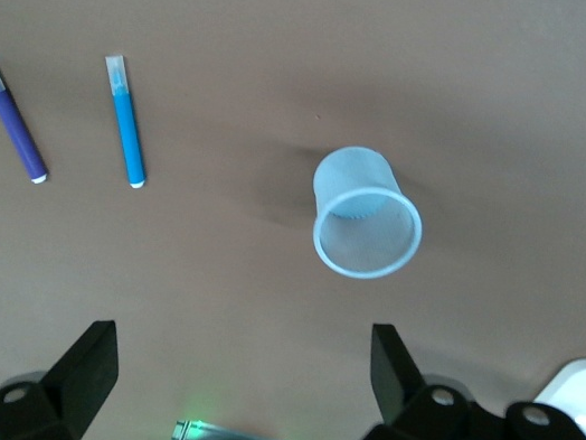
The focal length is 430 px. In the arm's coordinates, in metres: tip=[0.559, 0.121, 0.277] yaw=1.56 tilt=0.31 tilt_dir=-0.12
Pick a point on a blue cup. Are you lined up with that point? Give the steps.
Blue cup: at (368, 225)
Where the gripper would land: (273, 119)
Error right in the picture ≈ 0.097 m
Error up in the picture ≈ -0.107 m
Picture right, in the arm's axes = (cos(yaw), sin(yaw)) = (cos(1.56), sin(1.56)) = (0.011, 1.000)
Picture up, in the arm's axes = (-sin(yaw), cos(yaw)) = (-1.000, 0.011)
Move = error right * picture right + error up * picture up = 0.097 * (0.011, 1.000) + (-0.107) * (-1.000, 0.011) = (0.108, 0.096) m
New position = tip + move = (0.559, 0.121) + (0.108, 0.096) = (0.667, 0.217) m
Distance to move = sqrt(0.108^2 + 0.096^2) = 0.144 m
Lined up (within 0.02 m)? 0.144 >= 0.02, so no
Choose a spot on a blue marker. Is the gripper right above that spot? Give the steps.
Blue marker: at (114, 63)
Where the gripper would land: (273, 119)
Error right in the picture ≈ -0.146 m
Error up in the picture ≈ 0.055 m
Picture right, in the arm's axes = (cos(yaw), sin(yaw)) = (cos(1.56), sin(1.56)) = (0.011, 1.000)
Picture up, in the arm's axes = (-sin(yaw), cos(yaw)) = (-1.000, 0.011)
Move = error right * picture right + error up * picture up = -0.146 * (0.011, 1.000) + 0.055 * (-1.000, 0.011) = (-0.057, -0.145) m
New position = tip + move = (0.559, 0.121) + (-0.057, -0.145) = (0.502, -0.024) m
Distance to move = sqrt((-0.057)^2 + (-0.145)^2) = 0.156 m
Lined up (within 0.02 m)? 0.156 >= 0.02, so no
